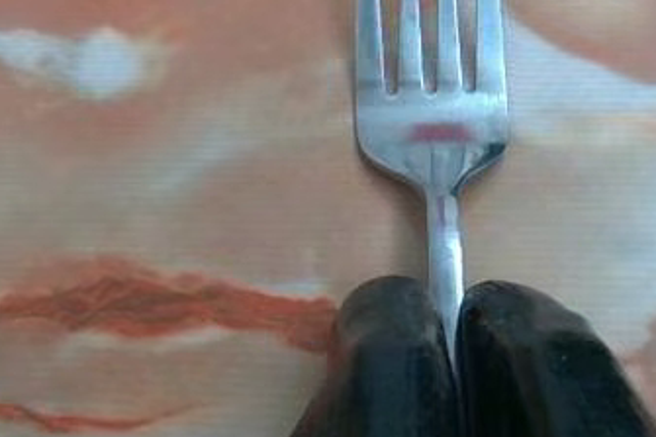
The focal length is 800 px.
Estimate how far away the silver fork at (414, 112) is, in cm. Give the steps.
Real size ≈ 2.5 cm
Endpoints: (355, 112), (506, 112)
Size in the image = 506 − 355 = 151 px
Distance = focal length × real size / size in the image = 800 × 2.5 / 151 = 13.2 cm
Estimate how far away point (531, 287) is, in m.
0.110
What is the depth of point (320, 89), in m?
0.136
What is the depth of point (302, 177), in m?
0.123
